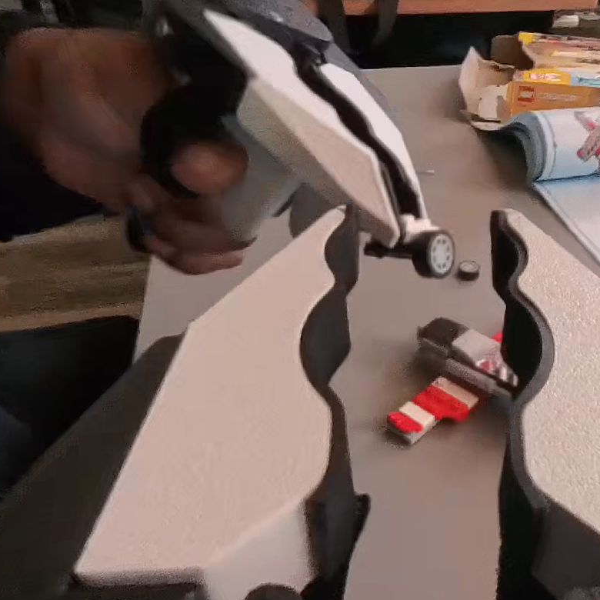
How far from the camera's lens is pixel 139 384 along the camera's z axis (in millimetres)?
92

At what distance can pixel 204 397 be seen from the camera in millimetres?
89

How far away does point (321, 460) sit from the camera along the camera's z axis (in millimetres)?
77

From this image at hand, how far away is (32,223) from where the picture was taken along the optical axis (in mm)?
327

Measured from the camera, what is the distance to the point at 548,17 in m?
1.24

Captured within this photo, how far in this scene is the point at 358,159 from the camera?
181mm

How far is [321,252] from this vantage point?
116mm

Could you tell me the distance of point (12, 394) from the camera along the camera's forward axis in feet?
1.34

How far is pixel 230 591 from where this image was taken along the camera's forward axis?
0.07 meters
